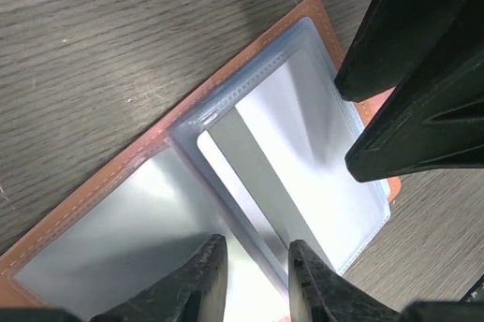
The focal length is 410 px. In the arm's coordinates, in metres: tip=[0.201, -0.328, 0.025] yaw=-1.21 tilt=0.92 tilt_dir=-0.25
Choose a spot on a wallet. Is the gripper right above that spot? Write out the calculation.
Wallet: at (233, 171)
Spot straight below the gripper: (255, 246)
Offset right in the picture ≈ -0.009 m
Offset up in the picture ≈ 0.028 m
Picture right, in the arm's axes = (cos(yaw), sin(yaw)) = (cos(-1.21), sin(-1.21)) = (0.353, -0.936)
Picture up, in the arm's axes = (-sin(yaw), cos(yaw)) = (0.936, 0.353)
Move = offset right × picture right + offset up × picture up = -0.009 × (0.353, -0.936) + 0.028 × (0.936, 0.353) = (0.023, 0.018) m
New position = tip + move = (0.201, -0.328) + (0.023, 0.018) = (0.224, -0.310) m
Distance to move = √(0.023² + 0.018²) = 0.029 m
Lined up (within 0.02 m)? 0.029 ≥ 0.02, so no
